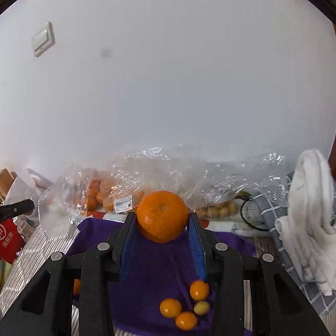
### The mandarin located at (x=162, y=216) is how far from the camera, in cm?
~10.5 cm

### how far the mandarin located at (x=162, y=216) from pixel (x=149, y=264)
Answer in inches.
~8.7 in

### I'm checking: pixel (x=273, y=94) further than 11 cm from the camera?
Yes

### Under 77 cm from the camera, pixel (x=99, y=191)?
Yes

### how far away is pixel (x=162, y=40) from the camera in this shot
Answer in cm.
~24.4 cm

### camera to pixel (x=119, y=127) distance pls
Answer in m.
~0.372 m

